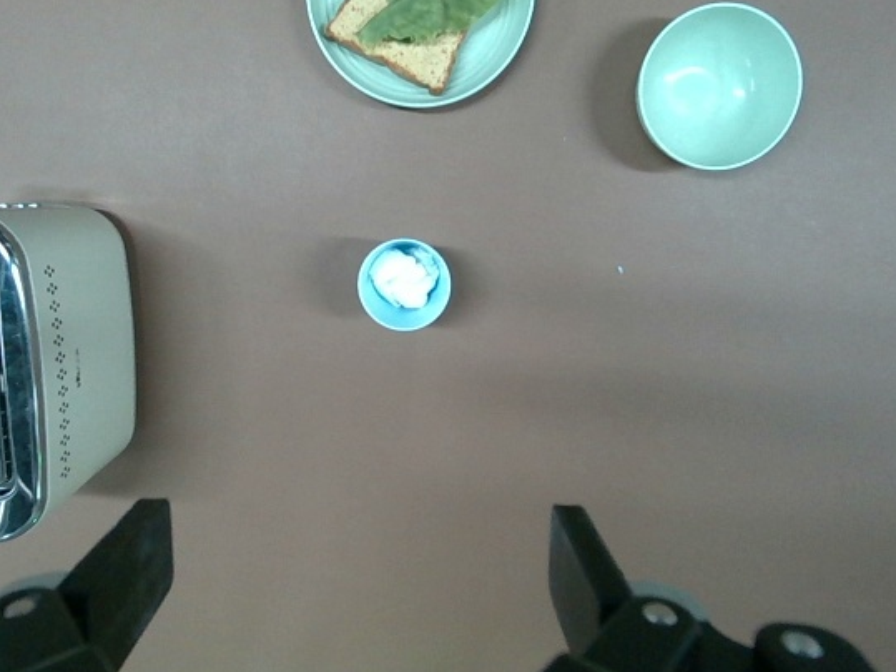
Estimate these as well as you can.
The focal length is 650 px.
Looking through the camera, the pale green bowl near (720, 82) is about 56.8 centimeters away.
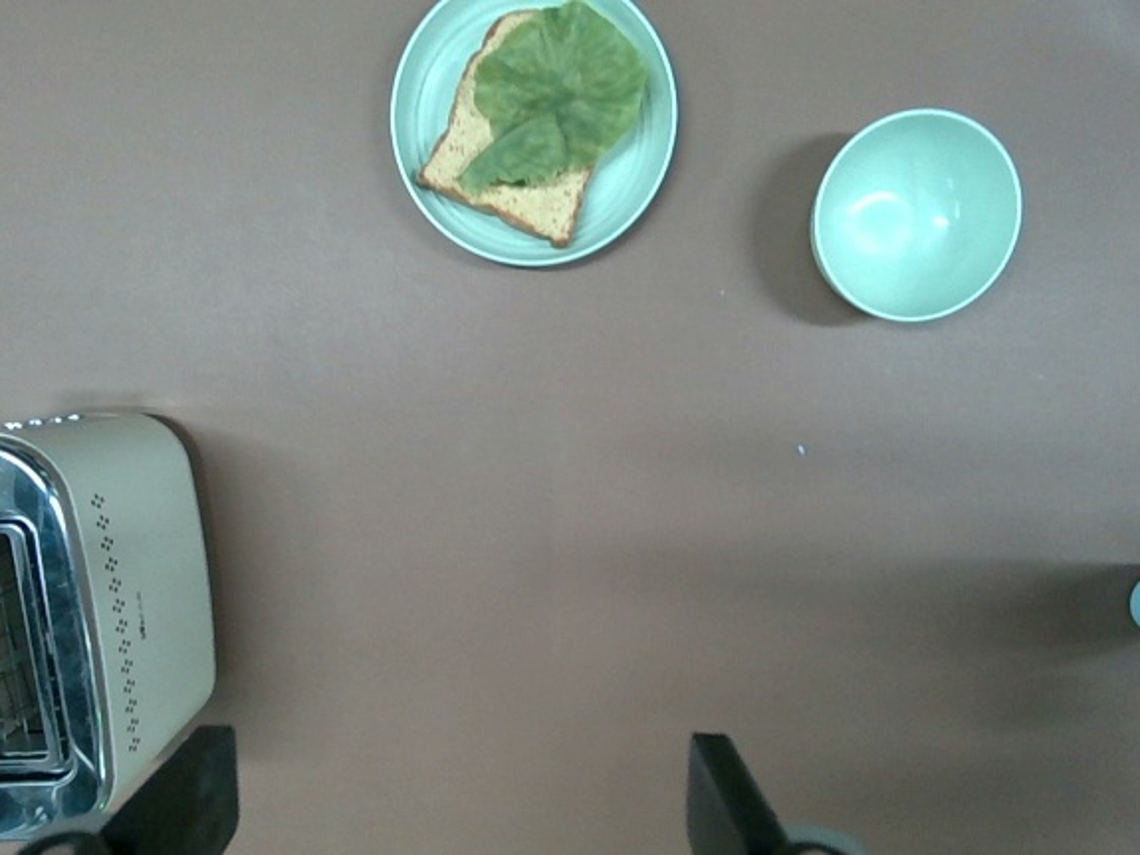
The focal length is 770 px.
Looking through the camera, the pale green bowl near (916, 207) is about 53.8 centimeters away.
